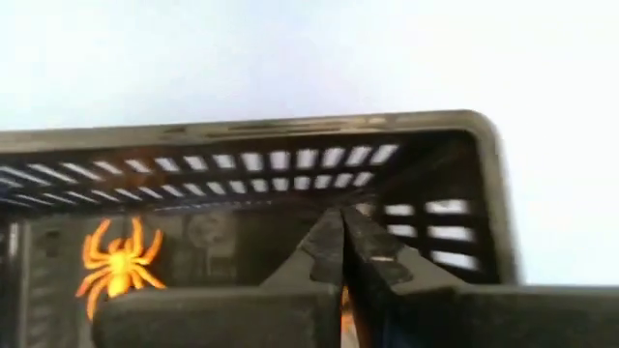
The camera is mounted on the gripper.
how far to strafe and how far to raise or lower to aim at the orange spider seen at <118, 261>
left 7.3 centimeters, then down 0.8 centimeters
